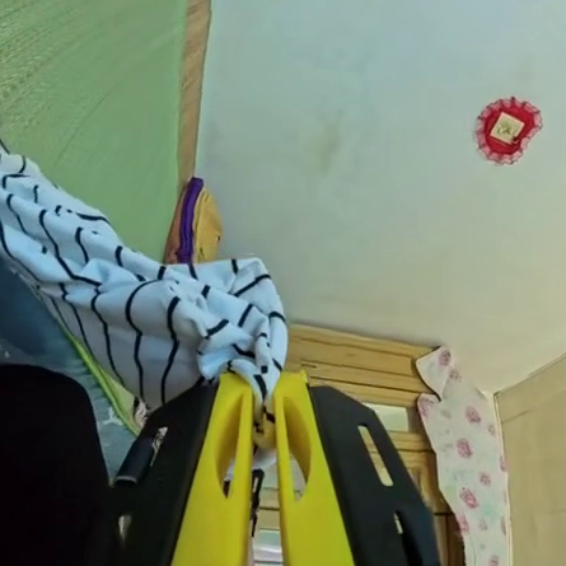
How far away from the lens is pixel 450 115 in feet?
4.117

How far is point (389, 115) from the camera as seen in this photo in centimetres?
129.6

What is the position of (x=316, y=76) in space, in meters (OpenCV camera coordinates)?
(0.122, -0.747, 1.218)

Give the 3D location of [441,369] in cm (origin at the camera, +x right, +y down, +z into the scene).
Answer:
(101.5, 50.1, 211.5)

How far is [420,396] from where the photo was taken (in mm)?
1982

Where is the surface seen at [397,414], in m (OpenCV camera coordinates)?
(0.675, 0.726, 1.920)

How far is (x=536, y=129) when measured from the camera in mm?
1209

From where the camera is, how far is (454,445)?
5.945 ft

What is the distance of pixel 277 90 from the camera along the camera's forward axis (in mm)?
1265

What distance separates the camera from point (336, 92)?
1.257m

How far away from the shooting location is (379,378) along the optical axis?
6.598 ft

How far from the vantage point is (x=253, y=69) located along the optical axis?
47.53 inches
